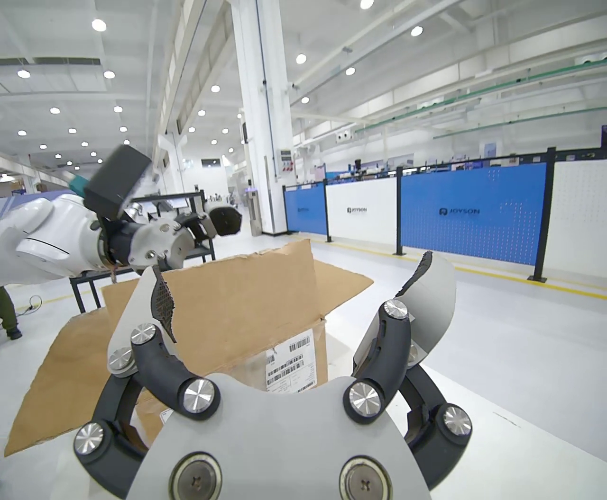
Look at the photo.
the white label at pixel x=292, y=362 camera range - 31 centimeters.
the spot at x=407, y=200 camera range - 278 centimeters.
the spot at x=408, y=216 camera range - 280 centimeters.
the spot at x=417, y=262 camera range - 263 centimeters.
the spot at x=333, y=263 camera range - 287 centimeters.
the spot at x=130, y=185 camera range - 21 centimeters.
